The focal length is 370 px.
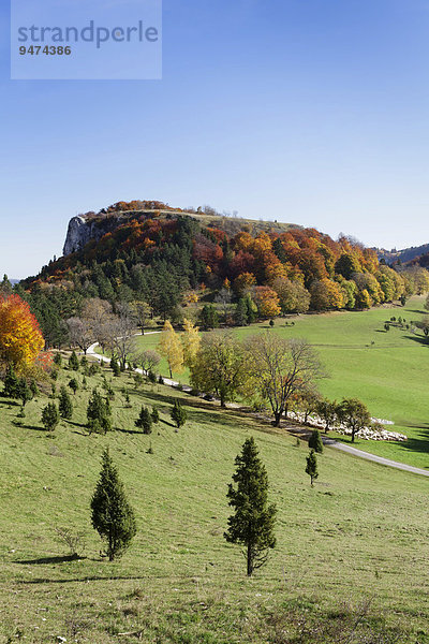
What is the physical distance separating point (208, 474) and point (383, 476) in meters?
19.4

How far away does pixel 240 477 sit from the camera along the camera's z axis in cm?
1733

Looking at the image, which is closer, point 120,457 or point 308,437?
point 120,457

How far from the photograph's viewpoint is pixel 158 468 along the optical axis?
3238 cm

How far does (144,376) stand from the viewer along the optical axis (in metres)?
70.9

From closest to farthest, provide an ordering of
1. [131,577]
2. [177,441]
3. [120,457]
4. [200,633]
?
1. [200,633]
2. [131,577]
3. [120,457]
4. [177,441]

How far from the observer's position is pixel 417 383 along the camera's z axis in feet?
262

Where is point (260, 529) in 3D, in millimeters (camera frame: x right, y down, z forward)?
(1987, 9045, 16172)

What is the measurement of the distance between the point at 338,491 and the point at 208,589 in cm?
2257

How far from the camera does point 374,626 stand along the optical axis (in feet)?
35.8

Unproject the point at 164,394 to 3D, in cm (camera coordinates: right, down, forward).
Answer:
(-792, 1149, 5891)

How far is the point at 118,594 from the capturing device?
13.2 meters

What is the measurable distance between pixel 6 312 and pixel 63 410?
1307cm

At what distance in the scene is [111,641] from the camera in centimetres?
1027

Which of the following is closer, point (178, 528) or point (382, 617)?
point (382, 617)

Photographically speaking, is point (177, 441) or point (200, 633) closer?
point (200, 633)

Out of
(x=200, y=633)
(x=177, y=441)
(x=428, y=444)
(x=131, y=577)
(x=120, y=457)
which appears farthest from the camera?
(x=428, y=444)

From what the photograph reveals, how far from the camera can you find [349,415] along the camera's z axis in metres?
50.2

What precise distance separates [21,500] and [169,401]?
106 ft

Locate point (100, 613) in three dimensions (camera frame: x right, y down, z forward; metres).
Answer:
(-3.63, 9.25, 11.79)

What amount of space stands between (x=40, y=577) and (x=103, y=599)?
3.66 m

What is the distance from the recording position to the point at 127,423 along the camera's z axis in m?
40.4

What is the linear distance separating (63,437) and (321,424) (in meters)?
39.3
